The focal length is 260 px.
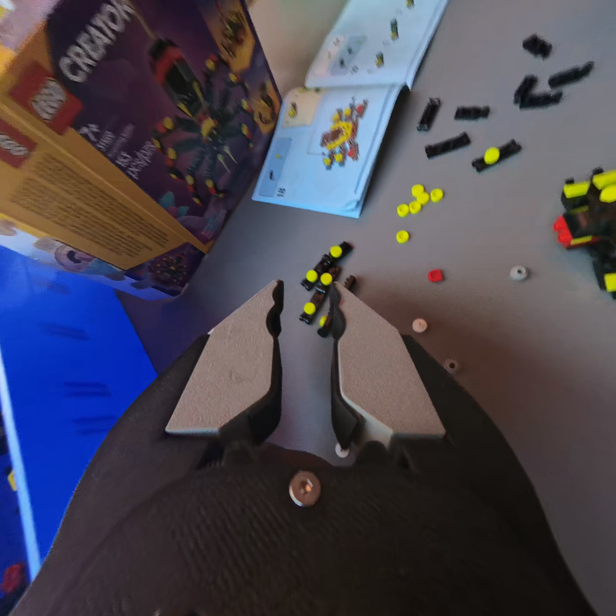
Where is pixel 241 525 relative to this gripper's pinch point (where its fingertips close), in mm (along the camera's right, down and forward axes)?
(-11, 53, -107)

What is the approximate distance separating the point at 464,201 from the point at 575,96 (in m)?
0.102

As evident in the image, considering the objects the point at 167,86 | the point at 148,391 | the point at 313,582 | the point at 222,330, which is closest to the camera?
the point at 313,582

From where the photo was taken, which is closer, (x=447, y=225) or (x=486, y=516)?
(x=486, y=516)

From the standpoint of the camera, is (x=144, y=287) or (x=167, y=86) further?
(x=144, y=287)

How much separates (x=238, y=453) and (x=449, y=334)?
14.2 centimetres

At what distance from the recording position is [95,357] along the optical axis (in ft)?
0.538

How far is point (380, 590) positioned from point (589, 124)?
268 mm

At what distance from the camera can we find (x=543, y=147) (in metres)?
0.172

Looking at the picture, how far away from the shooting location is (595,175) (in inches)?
5.80

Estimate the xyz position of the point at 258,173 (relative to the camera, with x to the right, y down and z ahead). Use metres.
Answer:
(-0.047, -0.128, 0.246)

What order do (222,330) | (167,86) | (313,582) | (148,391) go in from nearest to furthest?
(313,582), (148,391), (222,330), (167,86)

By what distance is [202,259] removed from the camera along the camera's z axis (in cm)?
23.2

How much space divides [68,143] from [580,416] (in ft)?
0.959

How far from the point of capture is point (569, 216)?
13.8 cm

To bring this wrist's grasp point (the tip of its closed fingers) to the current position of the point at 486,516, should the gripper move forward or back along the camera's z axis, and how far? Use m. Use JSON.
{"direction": "back", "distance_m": 0.104}

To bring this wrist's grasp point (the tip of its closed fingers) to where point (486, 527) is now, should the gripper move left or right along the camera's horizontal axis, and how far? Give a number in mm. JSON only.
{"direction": "right", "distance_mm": 31}

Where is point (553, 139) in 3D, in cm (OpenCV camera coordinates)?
(16.3, -11.2, 17.1)

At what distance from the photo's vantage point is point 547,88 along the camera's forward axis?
18.3cm

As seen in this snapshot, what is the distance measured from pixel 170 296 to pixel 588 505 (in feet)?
0.948

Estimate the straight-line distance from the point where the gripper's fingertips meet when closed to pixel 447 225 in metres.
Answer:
0.106

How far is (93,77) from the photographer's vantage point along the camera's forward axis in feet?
0.427

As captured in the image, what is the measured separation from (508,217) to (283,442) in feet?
0.671

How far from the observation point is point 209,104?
18.2 centimetres

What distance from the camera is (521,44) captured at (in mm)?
199

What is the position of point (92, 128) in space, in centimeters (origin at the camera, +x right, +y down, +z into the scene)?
(-11.5, -9.6, 13.7)

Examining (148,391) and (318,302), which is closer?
(148,391)
